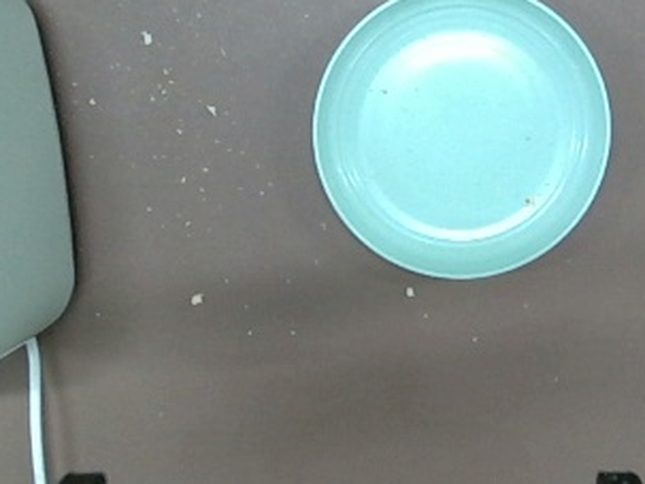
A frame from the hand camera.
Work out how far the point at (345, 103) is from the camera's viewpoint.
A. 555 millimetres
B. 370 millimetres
A. 555 millimetres
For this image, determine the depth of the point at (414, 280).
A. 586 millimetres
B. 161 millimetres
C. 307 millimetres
A. 586 millimetres
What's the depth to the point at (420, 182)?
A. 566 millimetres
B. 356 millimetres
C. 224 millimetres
A. 566 millimetres
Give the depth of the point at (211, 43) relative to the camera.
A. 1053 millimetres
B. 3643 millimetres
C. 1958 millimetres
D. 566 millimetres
D. 566 millimetres
